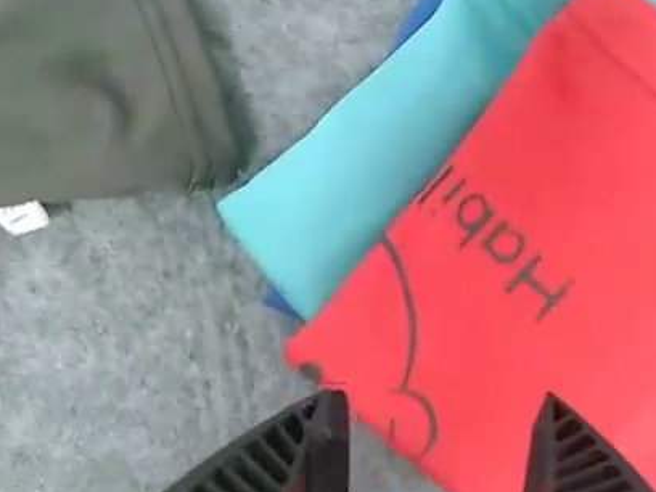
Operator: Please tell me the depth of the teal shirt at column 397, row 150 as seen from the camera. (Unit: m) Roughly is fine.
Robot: 0.25 m
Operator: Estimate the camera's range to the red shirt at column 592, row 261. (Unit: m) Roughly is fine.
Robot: 0.23 m
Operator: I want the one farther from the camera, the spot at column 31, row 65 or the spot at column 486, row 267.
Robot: the spot at column 31, row 65
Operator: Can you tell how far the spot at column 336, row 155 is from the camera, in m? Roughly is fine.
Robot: 0.25 m
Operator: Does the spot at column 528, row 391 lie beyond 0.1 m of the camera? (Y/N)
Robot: Y
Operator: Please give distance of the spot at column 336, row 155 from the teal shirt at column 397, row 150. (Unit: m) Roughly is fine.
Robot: 0.02 m
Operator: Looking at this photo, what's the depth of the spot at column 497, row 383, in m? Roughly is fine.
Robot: 0.24 m
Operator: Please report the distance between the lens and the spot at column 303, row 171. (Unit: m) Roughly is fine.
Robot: 0.25 m
